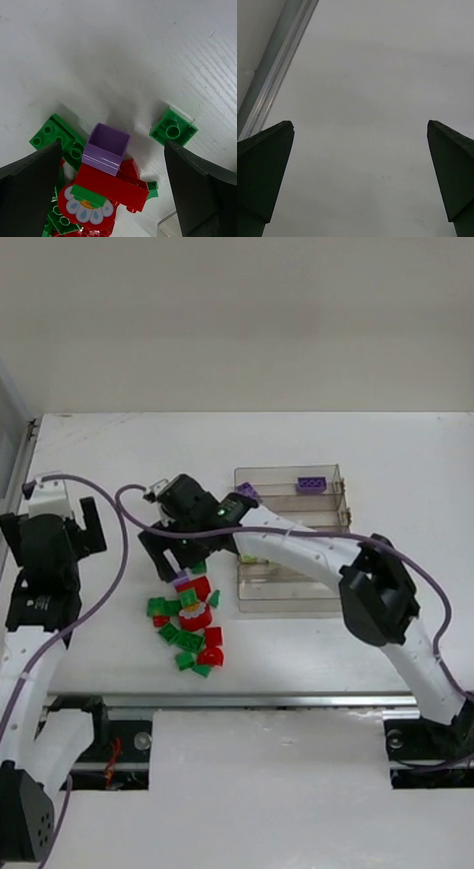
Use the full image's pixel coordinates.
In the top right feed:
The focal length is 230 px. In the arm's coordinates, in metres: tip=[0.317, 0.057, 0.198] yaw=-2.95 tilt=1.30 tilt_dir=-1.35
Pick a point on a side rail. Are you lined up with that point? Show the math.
Side rail: pixel (278, 68)
Spot straight below the gripper: (377, 164)
Offset right in the picture ≈ -0.178 m
Offset up in the picture ≈ 0.175 m
Picture right, in the arm's axes = (cos(yaw), sin(yaw)) = (cos(-2.95), sin(-2.95)) = (-0.982, -0.190)
Picture up, in the arm's axes = (-sin(yaw), cos(yaw)) = (0.190, -0.982)
Move = offset right × picture right + offset up × picture up = -0.178 × (-0.982, -0.190) + 0.175 × (0.190, -0.982) = (0.208, -0.138) m
New position = tip + move = (0.317, 0.057) + (0.208, -0.138) = (0.525, -0.081) m
Distance to move = √(0.208² + (-0.138)²) = 0.250 m
Lined up (within 0.02 m)? 0.250 ≥ 0.02, so no
